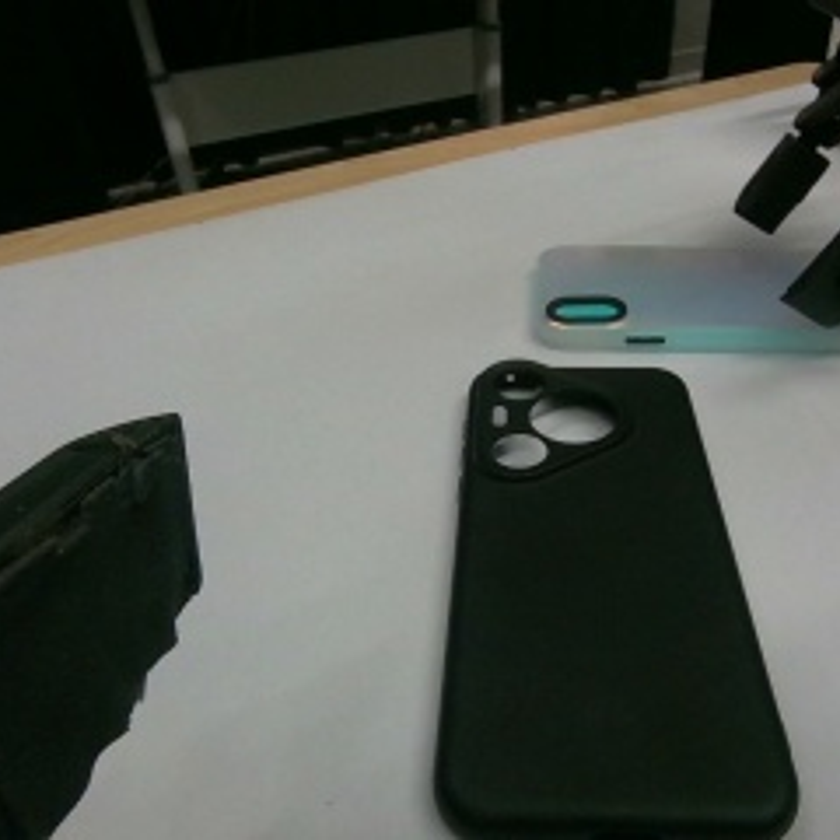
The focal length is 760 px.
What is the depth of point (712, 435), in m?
0.264
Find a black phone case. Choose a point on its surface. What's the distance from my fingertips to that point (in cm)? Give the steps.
Where the fingertips would meet: at (561, 471), depth ≈ 11.4 cm
Black phone case: at (614, 733), depth ≈ 16.8 cm
Forward = object depth − fingertip depth = 16.8 − 11.4 = 5.4 cm
Right of the fingertips ≈ 1.6 cm
Down from the fingertips ≈ 6.2 cm
Total distance = √(forward² + right² + down²) = √(5.4² + 1.6² + 6.2²) = 8.4 cm
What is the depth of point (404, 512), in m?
0.237
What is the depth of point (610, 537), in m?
0.214
